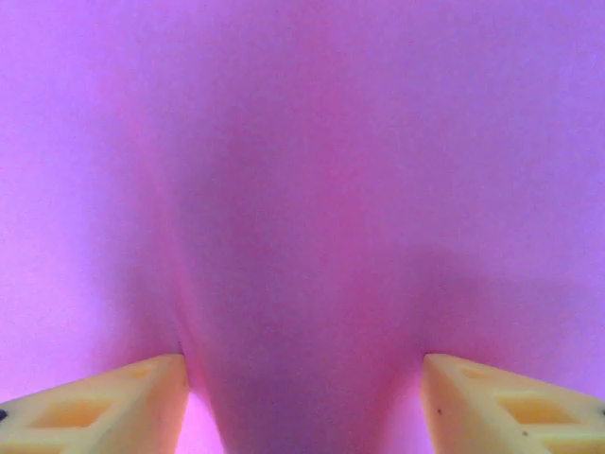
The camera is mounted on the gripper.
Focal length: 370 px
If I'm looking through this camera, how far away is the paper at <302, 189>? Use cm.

8 centimetres.

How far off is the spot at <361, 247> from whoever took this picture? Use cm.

8 centimetres.

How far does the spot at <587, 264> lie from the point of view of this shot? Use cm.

8 centimetres.

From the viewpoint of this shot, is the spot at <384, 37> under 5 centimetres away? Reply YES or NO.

NO.

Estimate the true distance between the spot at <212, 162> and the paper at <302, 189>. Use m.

0.02 metres.

